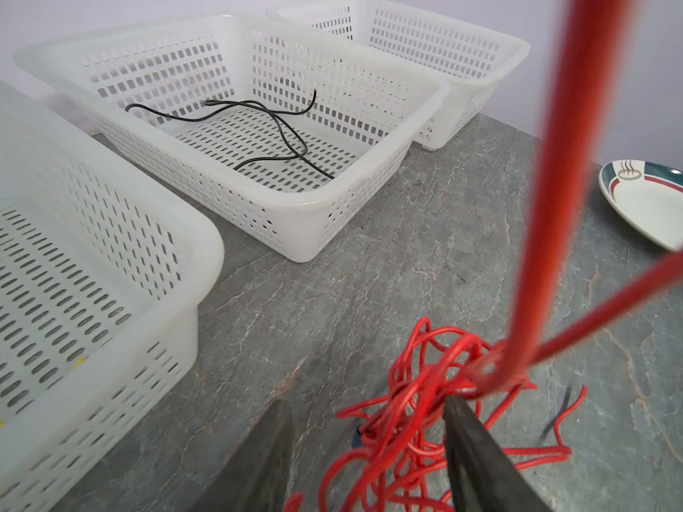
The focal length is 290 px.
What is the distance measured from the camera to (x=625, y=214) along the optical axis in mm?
308

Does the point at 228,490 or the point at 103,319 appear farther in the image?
the point at 103,319

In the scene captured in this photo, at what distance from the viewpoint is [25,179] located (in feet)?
0.92

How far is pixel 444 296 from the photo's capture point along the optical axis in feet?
0.84

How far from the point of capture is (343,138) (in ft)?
1.28

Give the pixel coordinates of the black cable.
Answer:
(296, 152)

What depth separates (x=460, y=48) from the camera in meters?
0.48

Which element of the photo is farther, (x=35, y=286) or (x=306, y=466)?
(x=35, y=286)

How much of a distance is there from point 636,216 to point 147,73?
622 mm

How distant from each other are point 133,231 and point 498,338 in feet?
0.91

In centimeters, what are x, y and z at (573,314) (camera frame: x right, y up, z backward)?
(21.4, -5.1, -25.0)

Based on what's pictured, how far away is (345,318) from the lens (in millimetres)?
241

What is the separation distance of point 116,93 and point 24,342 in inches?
10.21

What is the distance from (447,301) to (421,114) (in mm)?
156

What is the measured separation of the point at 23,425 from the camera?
3.89 inches

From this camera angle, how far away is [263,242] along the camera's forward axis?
288 mm

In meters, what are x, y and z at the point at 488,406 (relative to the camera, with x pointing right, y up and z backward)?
(0.106, -0.101, -0.201)

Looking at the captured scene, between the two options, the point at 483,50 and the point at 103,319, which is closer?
the point at 103,319
